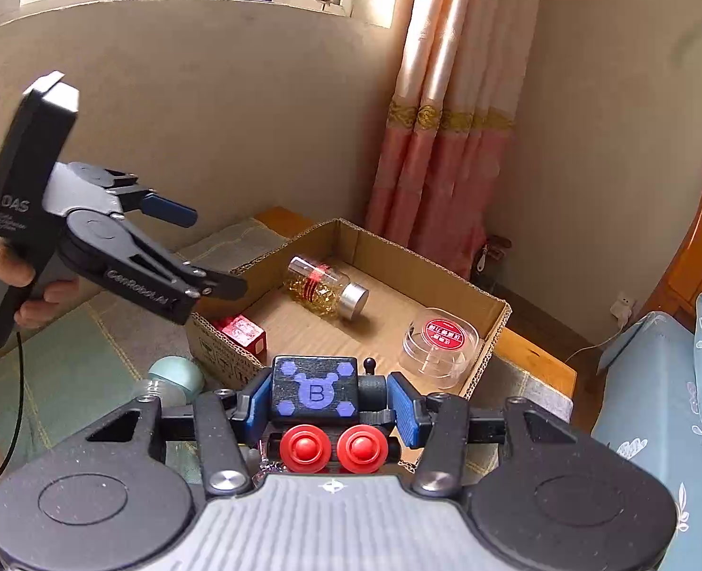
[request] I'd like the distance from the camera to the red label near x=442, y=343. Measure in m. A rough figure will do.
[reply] 0.34m from the camera.
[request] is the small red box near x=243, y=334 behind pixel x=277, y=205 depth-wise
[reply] No
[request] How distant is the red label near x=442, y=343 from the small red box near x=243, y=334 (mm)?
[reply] Around 197mm.
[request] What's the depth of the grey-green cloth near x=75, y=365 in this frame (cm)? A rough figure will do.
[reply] Depth: 30cm.
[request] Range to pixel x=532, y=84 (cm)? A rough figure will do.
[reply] Approximately 99cm.
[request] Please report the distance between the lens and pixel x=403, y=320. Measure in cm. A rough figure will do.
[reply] Somewhere near 43cm.
